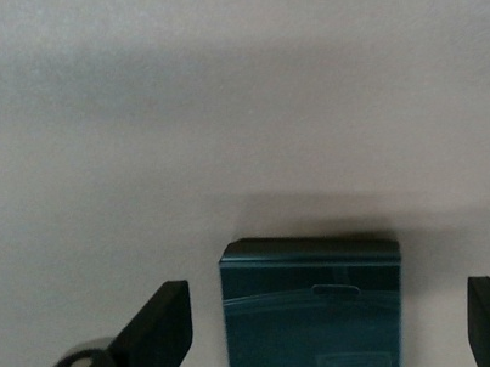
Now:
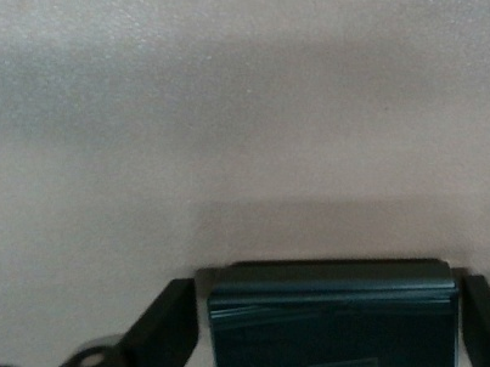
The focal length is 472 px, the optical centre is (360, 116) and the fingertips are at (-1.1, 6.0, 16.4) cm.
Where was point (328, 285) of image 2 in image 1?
[315, 256]
